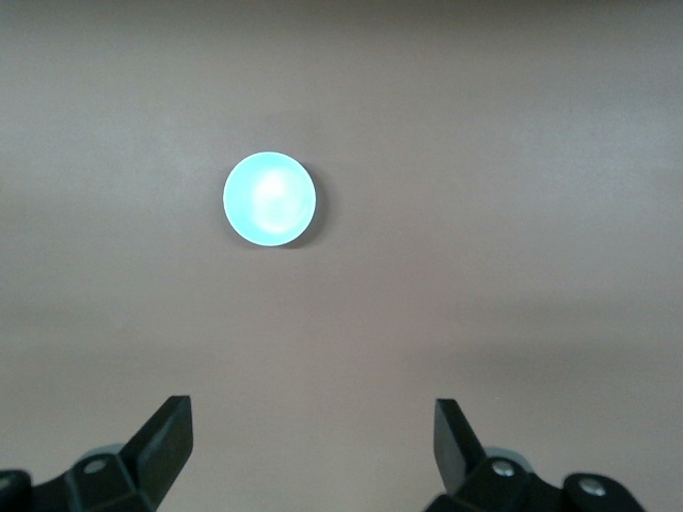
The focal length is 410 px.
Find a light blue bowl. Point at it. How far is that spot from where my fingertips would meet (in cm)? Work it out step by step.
Where the fingertips would meet: pixel (317, 407), depth ≈ 16.4 cm
Light blue bowl: pixel (269, 194), depth ≈ 56.2 cm
Ahead = object depth - fingertip depth = 56.2 - 16.4 = 39.8 cm
Right of the fingertips ≈ -9.1 cm
Down from the fingertips ≈ -14.5 cm
Straight-line distance = √(ahead² + right² + down²) = √(39.8² + (-9.1)² + (-14.5)²) = 43.3 cm
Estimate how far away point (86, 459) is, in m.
0.109
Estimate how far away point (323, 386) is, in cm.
59.9
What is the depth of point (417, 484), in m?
0.610
